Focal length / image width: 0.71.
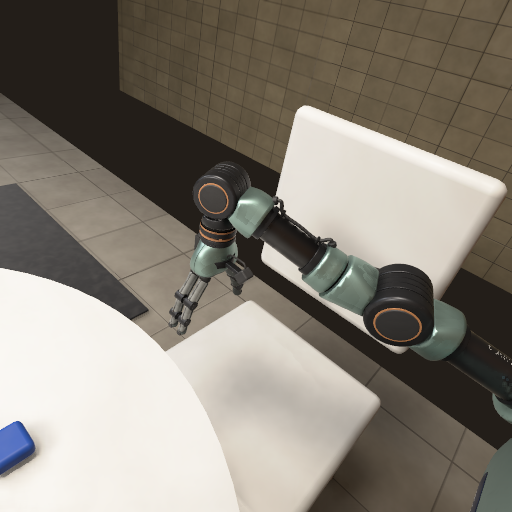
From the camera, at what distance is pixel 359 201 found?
2.606 feet

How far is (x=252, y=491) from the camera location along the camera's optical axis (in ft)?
2.417

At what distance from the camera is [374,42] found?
8.179ft

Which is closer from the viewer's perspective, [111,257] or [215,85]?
[111,257]

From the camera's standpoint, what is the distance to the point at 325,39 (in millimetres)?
2705

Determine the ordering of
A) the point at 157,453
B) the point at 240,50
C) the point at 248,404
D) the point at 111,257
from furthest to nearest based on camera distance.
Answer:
the point at 240,50 → the point at 111,257 → the point at 248,404 → the point at 157,453

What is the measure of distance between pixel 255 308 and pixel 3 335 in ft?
2.278

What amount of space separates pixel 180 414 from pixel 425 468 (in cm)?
121.9

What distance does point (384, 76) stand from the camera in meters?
2.523

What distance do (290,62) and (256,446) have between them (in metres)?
2.925

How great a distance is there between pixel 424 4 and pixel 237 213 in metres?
2.493

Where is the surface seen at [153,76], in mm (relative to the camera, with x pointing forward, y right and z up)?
(4105, -1145, 2006)

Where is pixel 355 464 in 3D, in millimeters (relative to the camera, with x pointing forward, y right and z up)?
(1323, 358, -751)

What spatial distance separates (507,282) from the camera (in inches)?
96.38

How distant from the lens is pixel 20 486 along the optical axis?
1.475 feet

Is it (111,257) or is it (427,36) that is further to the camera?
(427,36)

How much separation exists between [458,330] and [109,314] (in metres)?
0.589

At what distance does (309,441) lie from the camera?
84.4cm

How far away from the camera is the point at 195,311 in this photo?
1784 mm

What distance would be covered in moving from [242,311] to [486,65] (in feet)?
6.998

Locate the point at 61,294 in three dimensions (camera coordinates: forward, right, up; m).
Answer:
(0.711, -0.377, -0.075)

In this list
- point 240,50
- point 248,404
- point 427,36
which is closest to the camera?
point 248,404

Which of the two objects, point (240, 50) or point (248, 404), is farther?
point (240, 50)
